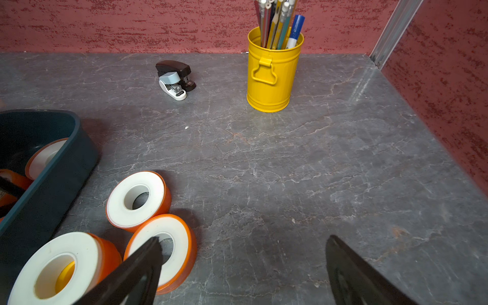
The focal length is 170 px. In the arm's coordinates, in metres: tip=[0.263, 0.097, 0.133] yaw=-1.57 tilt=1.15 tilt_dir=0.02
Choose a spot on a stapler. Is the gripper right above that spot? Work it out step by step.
Stapler: pixel (173, 71)
Going straight down, the gripper lands at: (246, 274)
Offset right in the picture ≈ -0.148 m
Offset up in the picture ≈ 0.328 m
Picture right, in the arm's axes = (cos(yaw), sin(yaw)) = (cos(-1.57), sin(-1.57)) = (0.001, -1.000)
Picture up, in the arm's axes = (-sin(yaw), cos(yaw)) = (1.000, 0.001)
Move = offset right × picture right + offset up × picture up = -0.148 × (0.001, -1.000) + 0.328 × (1.000, 0.001) = (0.328, 0.148) m
Target = tip + move = (0.263, 0.097) + (0.328, 0.148) = (0.591, 0.245) m
Distance to move = √(0.328² + 0.148²) = 0.360 m
Lined up (within 0.02 m)? 0.360 ≥ 0.02, so no
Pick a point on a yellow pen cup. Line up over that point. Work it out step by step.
Yellow pen cup: pixel (272, 67)
Going straight down, the gripper lands at: (246, 274)
Offset right in the picture ≈ 0.046 m
Offset up in the picture ≈ 0.243 m
Picture right, in the arm's axes = (cos(yaw), sin(yaw)) = (cos(-1.57), sin(-1.57)) = (0.001, -1.000)
Picture up, in the arm's axes = (-sin(yaw), cos(yaw)) = (1.000, 0.001)
Move = offset right × picture right + offset up × picture up = 0.046 × (0.001, -1.000) + 0.243 × (1.000, 0.001) = (0.243, -0.046) m
Target = tip + move = (0.263, 0.097) + (0.243, -0.046) = (0.506, 0.051) m
Distance to move = √(0.243² + (-0.046)²) = 0.247 m
Lined up to begin with (within 0.02 m)? 0.247 ≥ 0.02, so no
